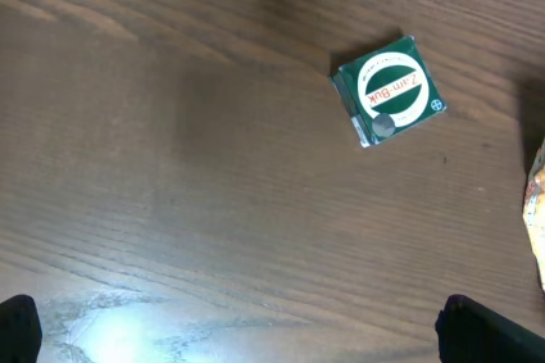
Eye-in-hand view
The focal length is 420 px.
Query: Relative to the hand, does the green packet fall on the left or right?
Result: right
Query: What's the along-axis gap between the gripper tips and the green packet? (Unit: millimeters) Just the number.
Result: 233
